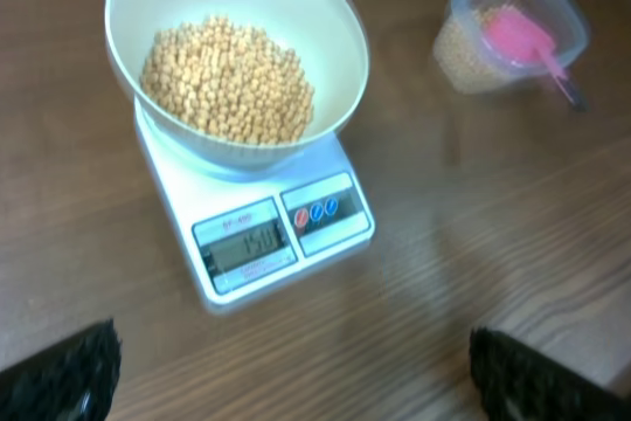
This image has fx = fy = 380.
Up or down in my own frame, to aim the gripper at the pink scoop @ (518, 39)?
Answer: In the gripper's frame, pointing straight at the pink scoop @ (518, 39) requires the gripper to move up.
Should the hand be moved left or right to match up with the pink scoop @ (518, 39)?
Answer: Right, judging by the image.
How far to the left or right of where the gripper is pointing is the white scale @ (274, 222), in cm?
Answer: For the white scale @ (274, 222): 2.3 cm to the left.
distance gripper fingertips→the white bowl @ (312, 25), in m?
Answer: Around 0.268 m, I'd say.
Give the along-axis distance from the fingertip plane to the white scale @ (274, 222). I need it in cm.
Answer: 18.9 cm ahead.
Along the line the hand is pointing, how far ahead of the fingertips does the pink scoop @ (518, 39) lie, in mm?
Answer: That'd be 354 mm.
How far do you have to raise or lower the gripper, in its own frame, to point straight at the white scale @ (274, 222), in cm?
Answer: The up/down offset of the white scale @ (274, 222) from the tool axis, in the tool frame, is 6.4 cm down.
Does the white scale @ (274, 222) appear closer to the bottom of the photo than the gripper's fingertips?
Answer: No.
